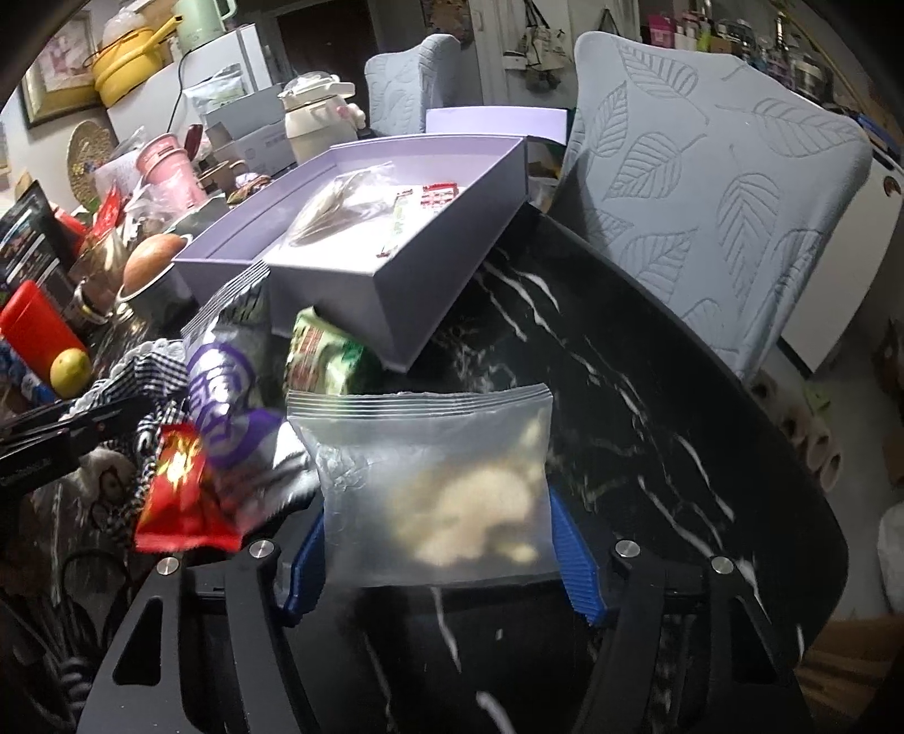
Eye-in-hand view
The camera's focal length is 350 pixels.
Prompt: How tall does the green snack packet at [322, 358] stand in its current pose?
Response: It stands 36 mm high.

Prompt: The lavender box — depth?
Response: Somewhere near 145 mm.

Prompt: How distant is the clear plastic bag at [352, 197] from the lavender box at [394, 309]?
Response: The distance is about 189 mm.

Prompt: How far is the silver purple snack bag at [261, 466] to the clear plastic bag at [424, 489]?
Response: About 63 mm, straight-line.

